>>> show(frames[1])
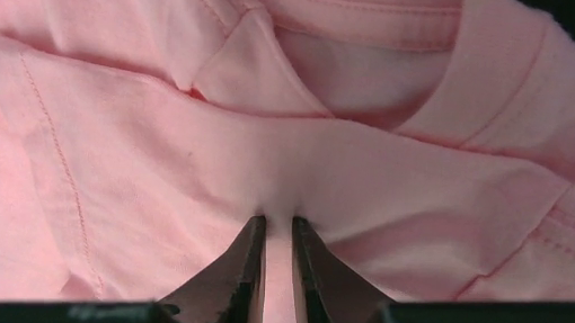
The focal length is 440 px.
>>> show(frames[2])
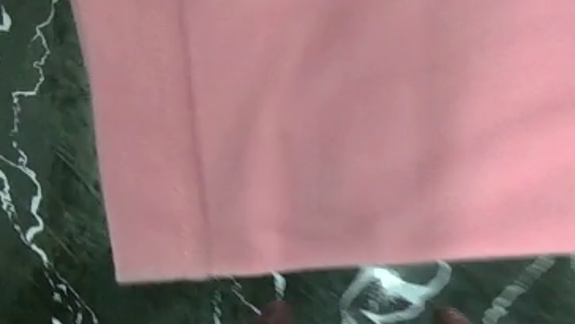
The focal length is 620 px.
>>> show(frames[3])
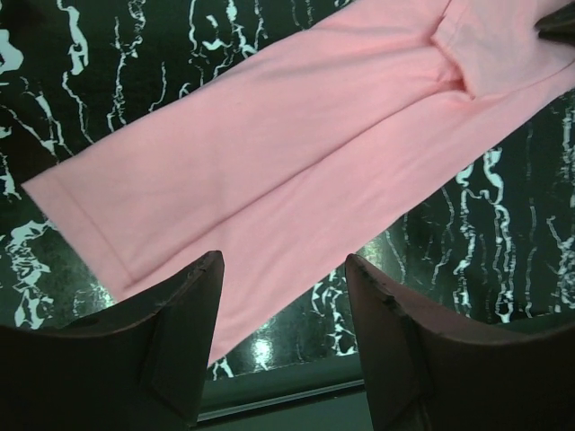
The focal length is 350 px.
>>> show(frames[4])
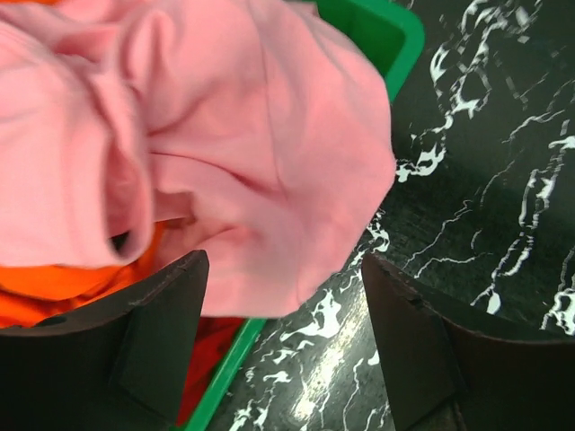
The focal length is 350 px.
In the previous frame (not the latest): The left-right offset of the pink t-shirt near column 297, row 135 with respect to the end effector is 0.8 cm right.
